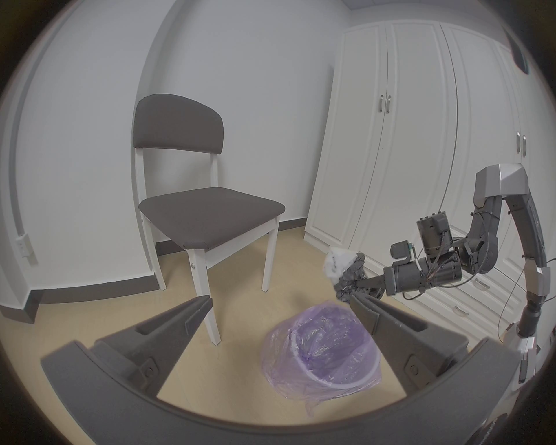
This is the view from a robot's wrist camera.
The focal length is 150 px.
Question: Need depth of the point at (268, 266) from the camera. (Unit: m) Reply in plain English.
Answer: It's 0.640 metres away.

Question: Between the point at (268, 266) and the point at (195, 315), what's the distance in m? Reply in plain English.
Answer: Around 0.584 metres, point to point.

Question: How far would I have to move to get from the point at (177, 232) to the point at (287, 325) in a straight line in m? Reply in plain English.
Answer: approx 0.322 metres

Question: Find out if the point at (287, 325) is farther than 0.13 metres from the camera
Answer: yes

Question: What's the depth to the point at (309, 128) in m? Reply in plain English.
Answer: Maybe 1.078 metres.

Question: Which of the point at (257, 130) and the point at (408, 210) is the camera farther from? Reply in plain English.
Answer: The point at (257, 130), it's more distant.

